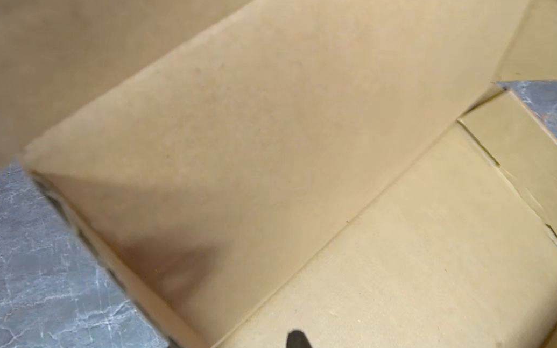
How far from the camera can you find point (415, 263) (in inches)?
10.60

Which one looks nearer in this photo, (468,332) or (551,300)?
(468,332)

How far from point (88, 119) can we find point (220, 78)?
0.096 feet

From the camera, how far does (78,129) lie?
2.50 inches

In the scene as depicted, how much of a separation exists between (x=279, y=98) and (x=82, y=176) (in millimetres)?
53

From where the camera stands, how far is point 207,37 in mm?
69

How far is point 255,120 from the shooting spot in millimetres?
98

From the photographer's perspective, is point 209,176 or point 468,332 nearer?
point 209,176

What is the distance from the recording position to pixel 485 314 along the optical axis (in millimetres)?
271

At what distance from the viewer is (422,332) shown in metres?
0.257

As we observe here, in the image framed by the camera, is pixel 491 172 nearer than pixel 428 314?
No

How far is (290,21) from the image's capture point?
0.083 metres

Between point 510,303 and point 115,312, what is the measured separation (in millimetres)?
273

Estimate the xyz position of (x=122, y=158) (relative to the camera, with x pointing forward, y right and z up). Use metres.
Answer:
(0.076, -0.034, 0.003)

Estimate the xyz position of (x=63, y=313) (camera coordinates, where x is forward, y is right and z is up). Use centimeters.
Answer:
(23.7, -14.5, -8.7)

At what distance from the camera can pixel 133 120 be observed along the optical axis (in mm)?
71

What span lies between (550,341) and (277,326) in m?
0.189

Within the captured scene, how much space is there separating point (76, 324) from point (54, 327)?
0.014 metres

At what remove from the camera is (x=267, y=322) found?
0.768 ft

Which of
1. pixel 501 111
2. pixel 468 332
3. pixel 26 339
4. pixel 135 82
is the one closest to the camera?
pixel 135 82

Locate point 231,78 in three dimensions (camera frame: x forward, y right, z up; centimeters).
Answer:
(8.1, -1.1, 2.1)

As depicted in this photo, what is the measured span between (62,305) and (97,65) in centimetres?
23.8

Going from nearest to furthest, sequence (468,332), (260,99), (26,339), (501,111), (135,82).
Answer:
1. (135,82)
2. (260,99)
3. (26,339)
4. (468,332)
5. (501,111)
